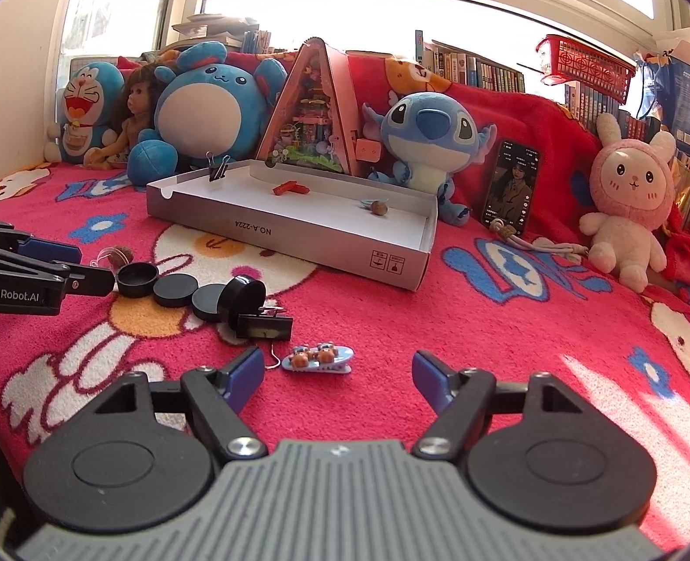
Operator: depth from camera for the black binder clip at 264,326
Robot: 18 cm
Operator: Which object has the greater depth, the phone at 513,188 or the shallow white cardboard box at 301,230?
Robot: the phone
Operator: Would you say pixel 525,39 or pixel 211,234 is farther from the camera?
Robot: pixel 525,39
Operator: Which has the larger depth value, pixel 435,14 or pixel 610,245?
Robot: pixel 435,14
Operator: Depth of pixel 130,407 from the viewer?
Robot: 7 cm
